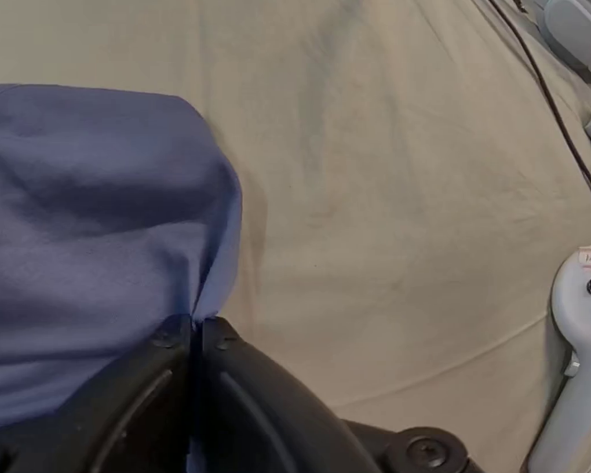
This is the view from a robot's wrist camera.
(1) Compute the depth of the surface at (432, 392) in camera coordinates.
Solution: 124 millimeters.
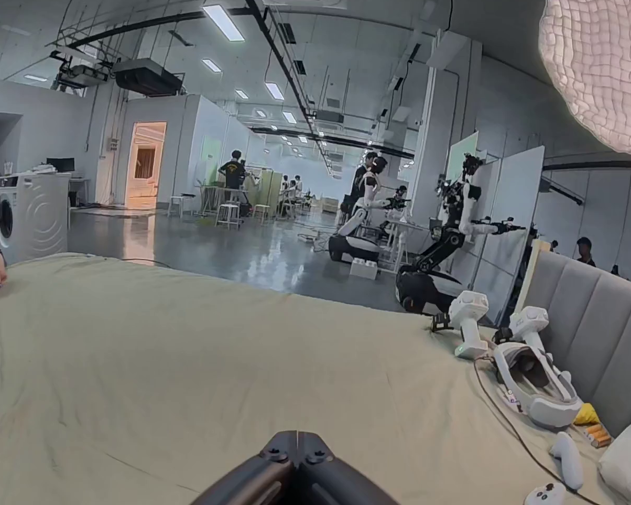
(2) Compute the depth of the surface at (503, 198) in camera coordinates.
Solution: 2797 millimeters.
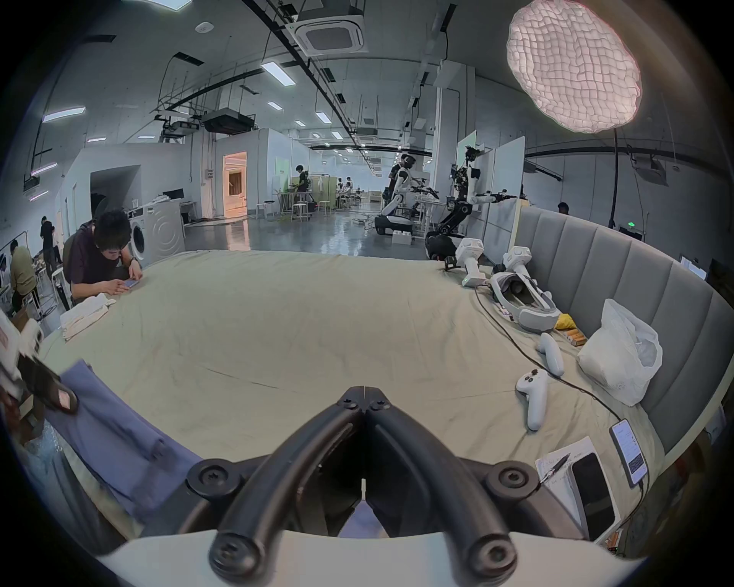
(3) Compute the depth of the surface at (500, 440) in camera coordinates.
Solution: 242 millimeters.
